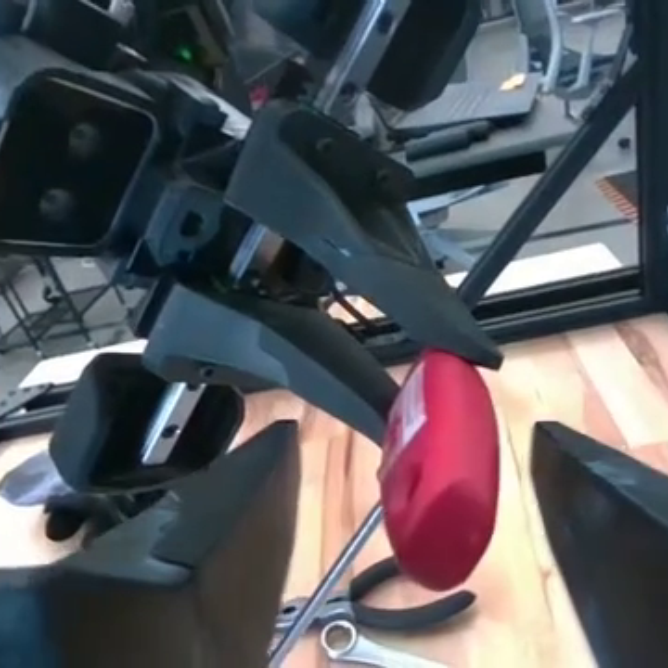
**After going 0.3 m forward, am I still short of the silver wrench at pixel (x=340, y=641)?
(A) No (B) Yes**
A

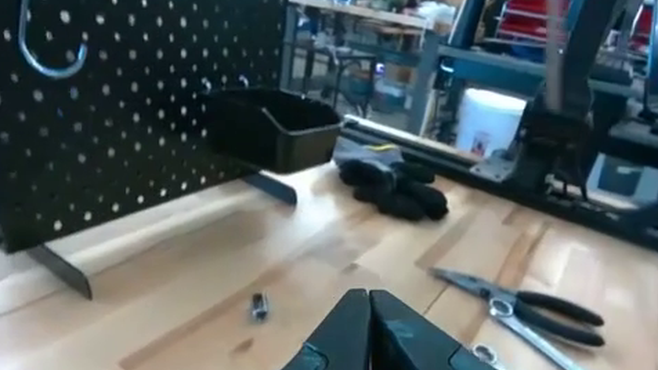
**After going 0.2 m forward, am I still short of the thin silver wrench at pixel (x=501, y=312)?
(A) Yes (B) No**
A

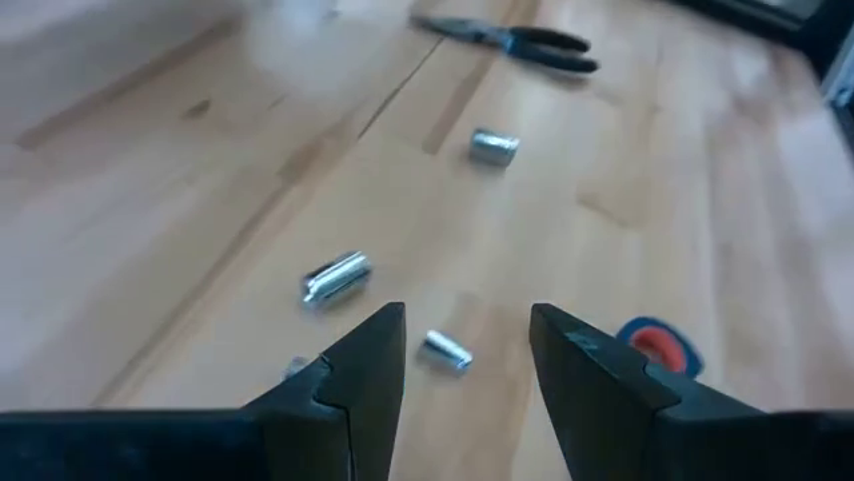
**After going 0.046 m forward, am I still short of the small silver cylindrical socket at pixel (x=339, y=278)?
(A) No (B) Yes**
B

